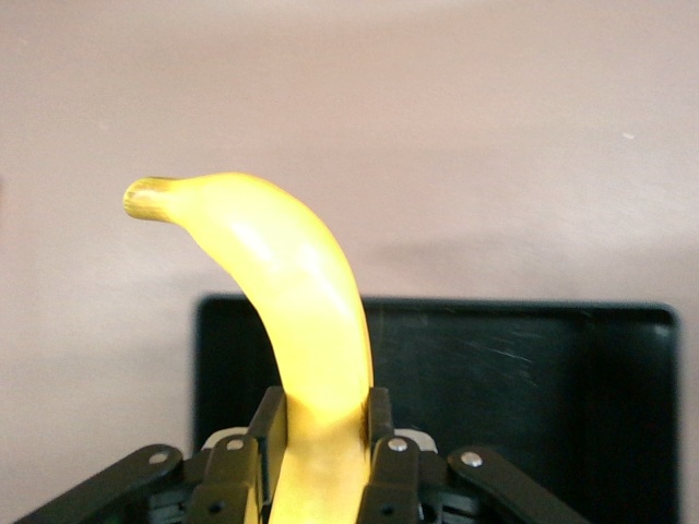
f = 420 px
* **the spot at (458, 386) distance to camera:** 366 mm.
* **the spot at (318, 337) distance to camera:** 148 mm.
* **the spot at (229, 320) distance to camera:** 363 mm.
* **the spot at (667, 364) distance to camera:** 351 mm.
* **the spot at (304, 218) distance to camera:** 153 mm.
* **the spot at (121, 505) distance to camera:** 94 mm.
